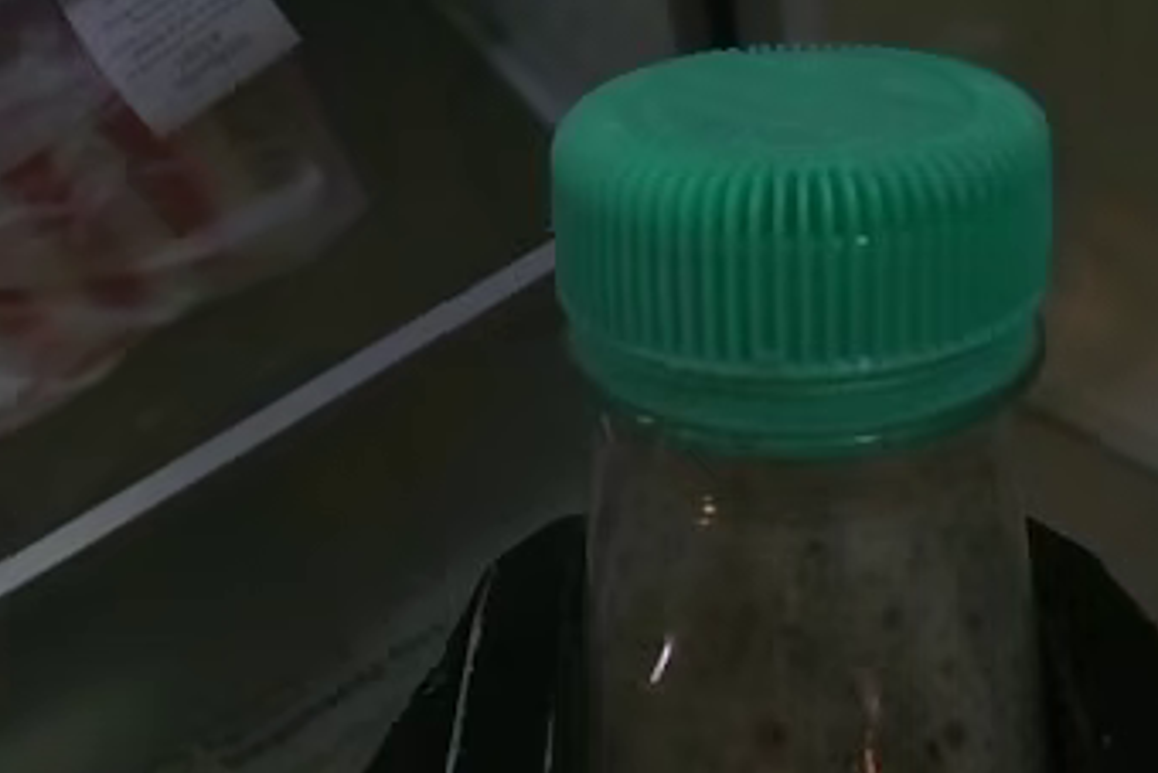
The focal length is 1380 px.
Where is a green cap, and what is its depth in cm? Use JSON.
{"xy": [805, 233], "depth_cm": 6.8}
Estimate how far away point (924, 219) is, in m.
0.07
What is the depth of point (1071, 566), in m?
0.09
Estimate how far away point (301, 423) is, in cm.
49.9
